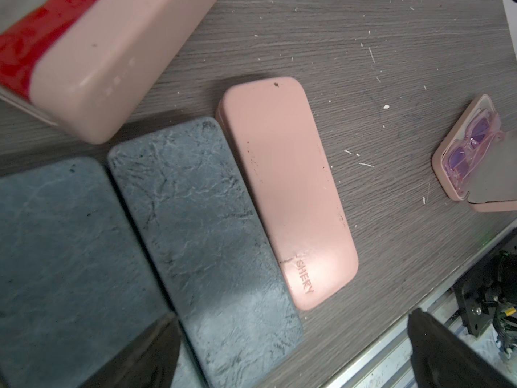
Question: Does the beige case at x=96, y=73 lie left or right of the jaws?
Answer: Left.

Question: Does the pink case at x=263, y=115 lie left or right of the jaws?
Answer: Left.

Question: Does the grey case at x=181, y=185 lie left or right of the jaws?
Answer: Left.

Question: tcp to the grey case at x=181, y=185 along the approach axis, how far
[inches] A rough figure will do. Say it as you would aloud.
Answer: Three inches.

